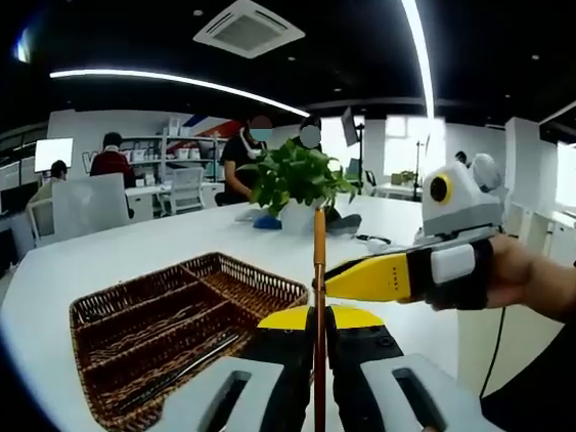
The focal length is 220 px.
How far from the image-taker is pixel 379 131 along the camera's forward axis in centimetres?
455.1

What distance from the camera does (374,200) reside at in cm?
160.1

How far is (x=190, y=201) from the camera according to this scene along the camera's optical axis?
98.35 inches

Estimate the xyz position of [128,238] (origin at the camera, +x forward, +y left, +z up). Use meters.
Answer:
(0.654, 0.611, -0.083)

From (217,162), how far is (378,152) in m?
3.579

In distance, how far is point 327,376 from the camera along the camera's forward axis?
203 millimetres

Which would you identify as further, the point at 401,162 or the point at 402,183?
the point at 401,162

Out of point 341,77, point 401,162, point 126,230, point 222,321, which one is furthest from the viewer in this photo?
point 401,162

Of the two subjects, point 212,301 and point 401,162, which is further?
point 401,162

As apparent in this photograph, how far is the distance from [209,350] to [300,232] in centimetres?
55.5

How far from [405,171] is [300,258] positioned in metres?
3.877

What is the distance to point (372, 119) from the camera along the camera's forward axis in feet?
15.099

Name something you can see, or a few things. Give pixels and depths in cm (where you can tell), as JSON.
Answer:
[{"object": "dark utensil", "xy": [182, 371], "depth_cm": 19.0}, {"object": "wicker tray", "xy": [271, 286], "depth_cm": 36.6}, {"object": "potted plant", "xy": [294, 180], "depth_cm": 66.1}, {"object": "thin wooden handle", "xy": [319, 271]}, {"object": "white counter", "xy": [119, 249]}]

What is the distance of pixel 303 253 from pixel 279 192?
0.214 meters

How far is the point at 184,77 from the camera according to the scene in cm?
259.6

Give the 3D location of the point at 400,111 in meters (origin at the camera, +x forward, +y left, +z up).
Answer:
(4.074, -2.540, 2.444)

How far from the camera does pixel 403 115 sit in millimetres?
4125

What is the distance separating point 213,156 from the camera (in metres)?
3.837
